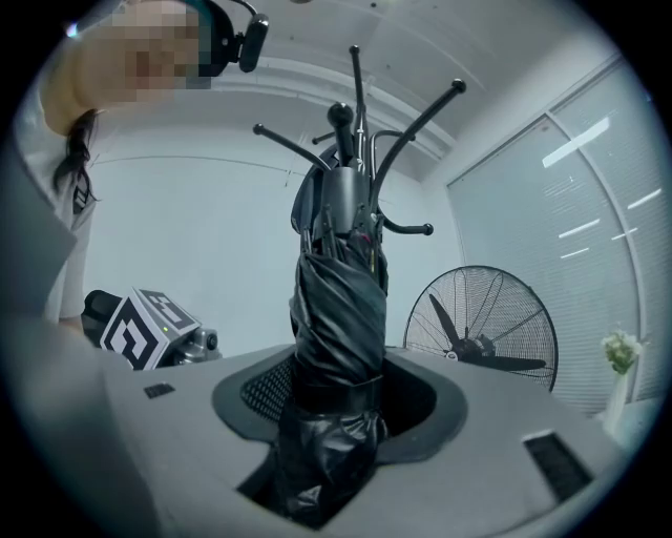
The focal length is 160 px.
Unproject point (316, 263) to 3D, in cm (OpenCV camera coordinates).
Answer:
(-1.2, -0.2, 9.1)

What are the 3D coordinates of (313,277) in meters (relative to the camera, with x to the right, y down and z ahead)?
(-0.013, 0.006, 0.088)

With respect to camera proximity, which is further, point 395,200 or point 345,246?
point 395,200

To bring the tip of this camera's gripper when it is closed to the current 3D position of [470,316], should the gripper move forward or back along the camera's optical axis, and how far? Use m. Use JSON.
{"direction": "forward", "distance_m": 0.448}

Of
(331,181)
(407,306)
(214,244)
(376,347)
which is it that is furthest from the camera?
(407,306)

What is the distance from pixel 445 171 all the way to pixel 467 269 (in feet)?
4.27

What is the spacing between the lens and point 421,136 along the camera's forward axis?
3.971 ft

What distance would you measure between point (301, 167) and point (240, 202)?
1.825 feet

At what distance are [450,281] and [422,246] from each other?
2.304ft

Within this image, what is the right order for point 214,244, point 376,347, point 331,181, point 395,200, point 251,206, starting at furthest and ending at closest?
point 395,200, point 251,206, point 214,244, point 331,181, point 376,347

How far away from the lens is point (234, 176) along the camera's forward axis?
0.96 m

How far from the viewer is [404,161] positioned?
155.6 cm

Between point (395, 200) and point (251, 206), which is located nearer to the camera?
point (251, 206)

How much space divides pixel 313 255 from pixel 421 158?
6.793 ft

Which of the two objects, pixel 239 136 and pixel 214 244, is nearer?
pixel 214 244

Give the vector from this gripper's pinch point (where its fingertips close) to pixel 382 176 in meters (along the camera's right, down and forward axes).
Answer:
(0.071, -0.180, 0.091)

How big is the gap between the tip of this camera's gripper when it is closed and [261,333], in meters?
0.86

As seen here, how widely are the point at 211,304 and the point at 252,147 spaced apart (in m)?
1.26

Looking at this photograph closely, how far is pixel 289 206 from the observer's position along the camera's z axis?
1.03 m

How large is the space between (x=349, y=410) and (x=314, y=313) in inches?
2.44

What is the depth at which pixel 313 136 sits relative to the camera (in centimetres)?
122.4

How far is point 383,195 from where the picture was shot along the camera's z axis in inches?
53.23

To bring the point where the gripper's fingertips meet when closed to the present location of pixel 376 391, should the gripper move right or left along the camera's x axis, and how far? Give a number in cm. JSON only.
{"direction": "right", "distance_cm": 3.1}

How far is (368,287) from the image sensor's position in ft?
0.29

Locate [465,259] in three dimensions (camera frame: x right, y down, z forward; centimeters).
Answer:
(105.5, -7.0, 108.9)

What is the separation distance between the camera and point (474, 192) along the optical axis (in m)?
1.01

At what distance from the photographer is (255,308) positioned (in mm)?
819
